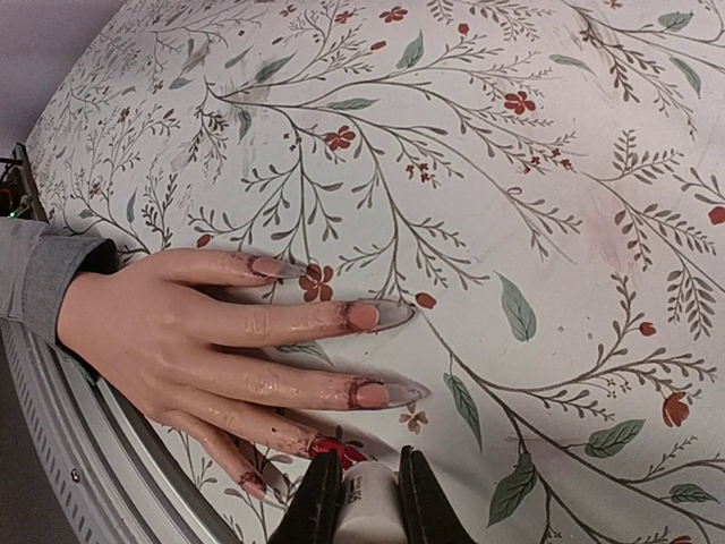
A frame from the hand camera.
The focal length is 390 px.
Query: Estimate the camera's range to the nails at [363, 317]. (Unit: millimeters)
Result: 139 millimeters
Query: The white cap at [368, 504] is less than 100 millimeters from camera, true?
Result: yes
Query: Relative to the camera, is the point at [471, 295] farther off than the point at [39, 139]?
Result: no
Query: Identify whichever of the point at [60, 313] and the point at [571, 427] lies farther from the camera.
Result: the point at [60, 313]
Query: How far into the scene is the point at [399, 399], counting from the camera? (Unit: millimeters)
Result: 138 millimeters
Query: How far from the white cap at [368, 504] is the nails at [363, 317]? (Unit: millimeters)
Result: 77 millimeters
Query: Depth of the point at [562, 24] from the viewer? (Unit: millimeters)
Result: 158 millimeters
